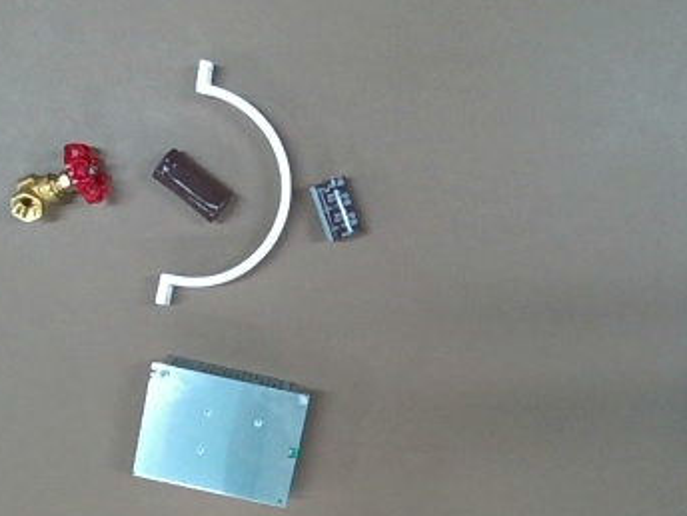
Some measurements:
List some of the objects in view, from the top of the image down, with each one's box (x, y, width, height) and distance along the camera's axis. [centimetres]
- white curved handle: [156, 60, 136, 246], 60.8 cm
- brass valve: [10, 144, 100, 78], 60.2 cm
- black capacitor: [152, 148, 82, 74], 61.8 cm
- silver metal box: [134, 356, 176, 150], 63.3 cm

